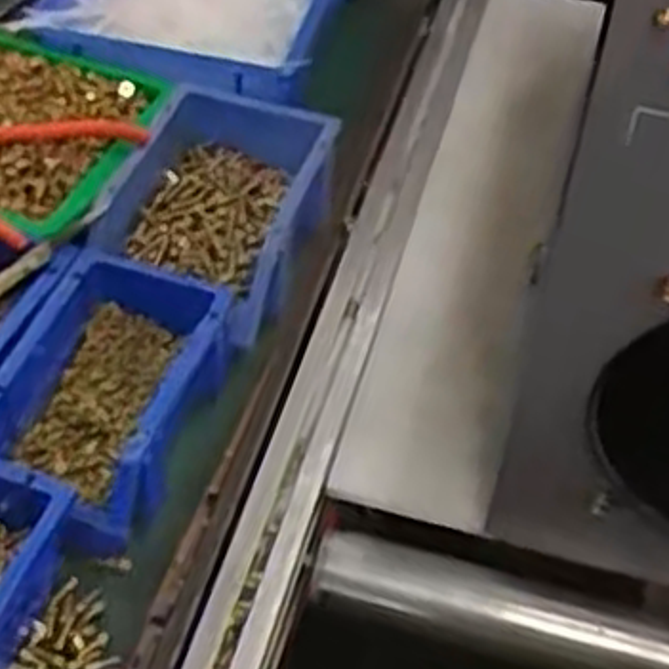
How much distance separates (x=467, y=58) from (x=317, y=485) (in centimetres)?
49.0

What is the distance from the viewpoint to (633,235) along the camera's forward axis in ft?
1.82

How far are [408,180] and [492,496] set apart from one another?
29.9 cm

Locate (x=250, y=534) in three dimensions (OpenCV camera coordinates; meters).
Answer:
(-0.050, 0.118, 0.723)

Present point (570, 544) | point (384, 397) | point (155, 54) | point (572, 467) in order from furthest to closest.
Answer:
point (155, 54) > point (384, 397) > point (570, 544) > point (572, 467)

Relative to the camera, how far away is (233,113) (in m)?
0.85

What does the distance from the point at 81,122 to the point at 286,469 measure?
0.902 feet

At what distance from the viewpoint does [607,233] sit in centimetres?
56.7

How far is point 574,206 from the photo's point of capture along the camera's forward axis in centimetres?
57.1

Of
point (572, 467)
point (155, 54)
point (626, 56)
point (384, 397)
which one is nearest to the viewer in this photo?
point (626, 56)

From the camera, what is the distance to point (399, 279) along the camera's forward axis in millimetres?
856

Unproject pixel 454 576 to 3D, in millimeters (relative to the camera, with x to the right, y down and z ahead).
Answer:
(71, 143, 730)

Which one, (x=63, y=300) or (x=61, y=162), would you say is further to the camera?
(x=61, y=162)

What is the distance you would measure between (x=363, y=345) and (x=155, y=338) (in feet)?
0.51

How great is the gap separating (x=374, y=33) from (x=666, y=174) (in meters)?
0.61

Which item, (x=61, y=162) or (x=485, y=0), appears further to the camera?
(x=485, y=0)

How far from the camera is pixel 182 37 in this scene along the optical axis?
92.7 centimetres

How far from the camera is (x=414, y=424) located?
0.78 m

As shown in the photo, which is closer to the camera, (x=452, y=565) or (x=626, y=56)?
(x=626, y=56)

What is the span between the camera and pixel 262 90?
87.0 centimetres

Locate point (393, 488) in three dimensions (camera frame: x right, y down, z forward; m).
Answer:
(0.036, 0.094, 0.750)

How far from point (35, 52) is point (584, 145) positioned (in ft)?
1.60

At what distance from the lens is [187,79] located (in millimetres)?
865
